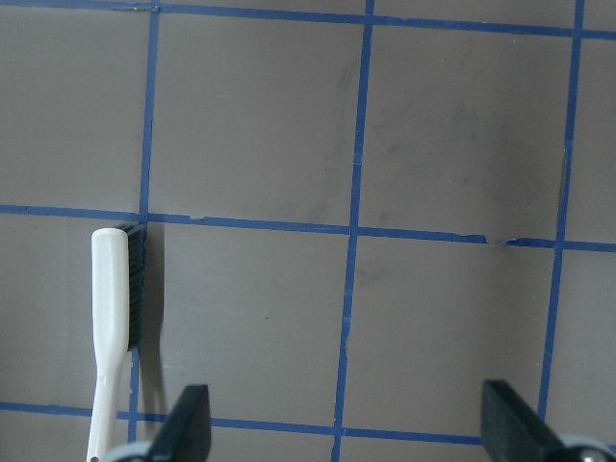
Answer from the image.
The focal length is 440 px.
1. Is the surface at (54, 398) less than 30 cm from the camera? Return a boolean.
false
2. Kindly provide the distance between the surface at (422, 389) and the surface at (54, 398). In centimeters, please. A rough figure will do.
That's roughly 44 cm.
3. What's the 3D distance the surface at (14, 168) to the surface at (296, 295) in centimeters? A rough figure will do.
Looks like 36 cm.
